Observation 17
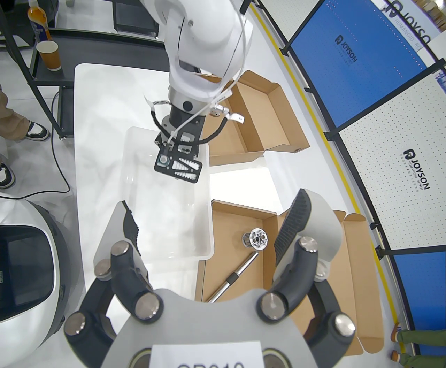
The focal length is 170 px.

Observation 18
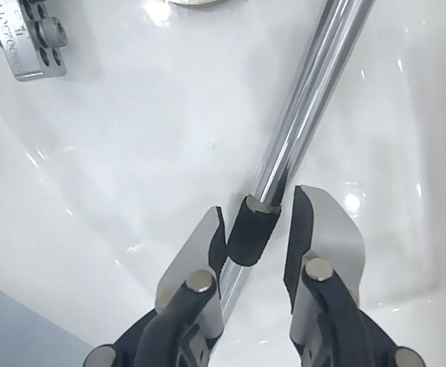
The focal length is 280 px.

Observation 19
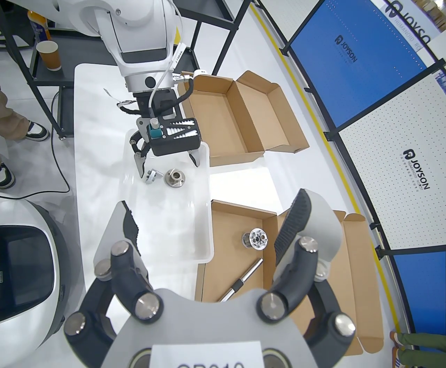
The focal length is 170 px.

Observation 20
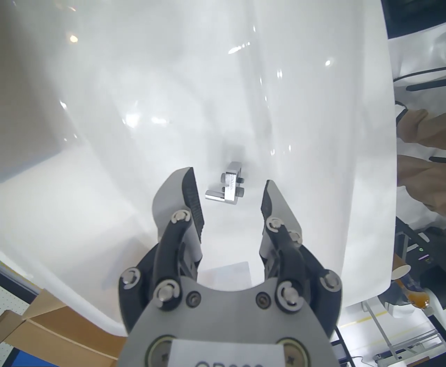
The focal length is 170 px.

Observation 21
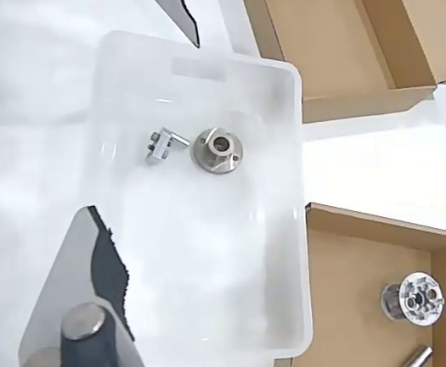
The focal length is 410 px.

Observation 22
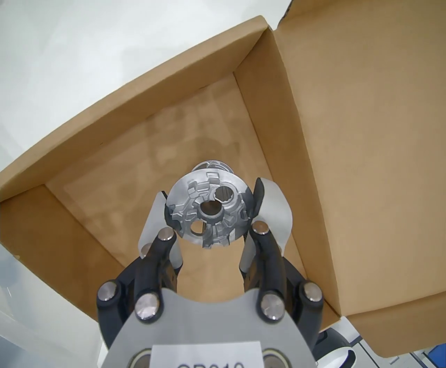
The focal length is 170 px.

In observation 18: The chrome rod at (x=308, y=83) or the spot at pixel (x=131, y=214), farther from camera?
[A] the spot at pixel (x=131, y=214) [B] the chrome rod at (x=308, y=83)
A
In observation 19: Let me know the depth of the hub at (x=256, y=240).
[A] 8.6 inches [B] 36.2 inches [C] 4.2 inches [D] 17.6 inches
D
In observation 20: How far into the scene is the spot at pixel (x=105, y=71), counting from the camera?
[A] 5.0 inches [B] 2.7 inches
A
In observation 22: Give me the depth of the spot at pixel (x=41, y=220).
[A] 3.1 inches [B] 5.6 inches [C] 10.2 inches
B
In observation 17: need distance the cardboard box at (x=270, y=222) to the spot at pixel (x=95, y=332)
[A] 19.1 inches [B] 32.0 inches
A
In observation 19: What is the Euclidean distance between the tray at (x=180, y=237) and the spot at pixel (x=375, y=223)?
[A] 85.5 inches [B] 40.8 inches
A
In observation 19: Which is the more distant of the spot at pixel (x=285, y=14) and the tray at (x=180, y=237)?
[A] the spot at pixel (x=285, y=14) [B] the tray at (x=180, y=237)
A
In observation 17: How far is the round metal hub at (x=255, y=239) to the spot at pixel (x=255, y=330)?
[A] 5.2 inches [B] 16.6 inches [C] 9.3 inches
B
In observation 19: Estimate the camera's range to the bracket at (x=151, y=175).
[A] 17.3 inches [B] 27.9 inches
A
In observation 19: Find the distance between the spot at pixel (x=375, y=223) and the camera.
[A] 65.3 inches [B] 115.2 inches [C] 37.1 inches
A
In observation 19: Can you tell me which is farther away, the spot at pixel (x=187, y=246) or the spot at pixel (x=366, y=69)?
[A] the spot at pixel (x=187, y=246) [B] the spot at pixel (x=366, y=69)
B
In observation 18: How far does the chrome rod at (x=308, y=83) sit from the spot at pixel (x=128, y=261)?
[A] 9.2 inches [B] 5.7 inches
B
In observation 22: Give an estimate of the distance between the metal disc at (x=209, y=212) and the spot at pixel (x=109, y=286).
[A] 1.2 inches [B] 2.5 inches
B
